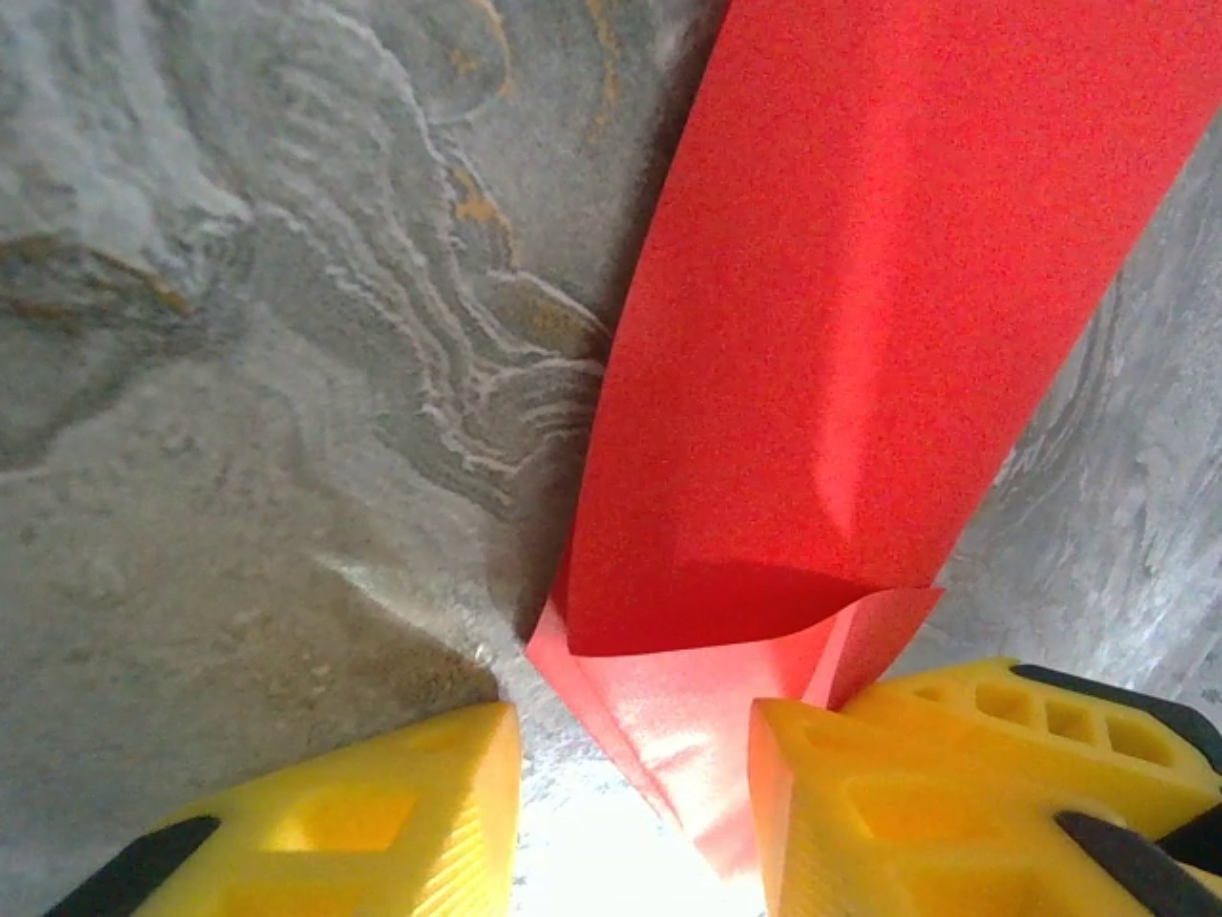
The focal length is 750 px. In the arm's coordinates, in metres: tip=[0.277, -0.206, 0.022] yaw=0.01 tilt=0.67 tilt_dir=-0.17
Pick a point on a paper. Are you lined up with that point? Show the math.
Paper: at (860, 287)
Going straight down, the gripper lands at: (595, 702)
Gap right in the picture ≈ 0.038 m
Gap up in the picture ≈ 0.050 m
Picture right, in the arm's axes = (cos(yaw), sin(yaw)) = (cos(0.01), sin(0.01)) = (1.000, 0.010)
Picture up, in the arm's axes = (-sin(yaw), cos(yaw)) = (-0.010, 1.000)
Move = gap right × picture right + gap up × picture up = 0.038 × (1.000, 0.010) + 0.050 × (-0.010, 1.000) = (0.037, 0.050) m
Goal = tip + move = (0.277, -0.206) + (0.037, 0.050) = (0.314, -0.156) m
Length of the move = √(0.037² + 0.050²) = 0.062 m
Lined up (within 0.02 m)? 0.062 ≥ 0.02, so no
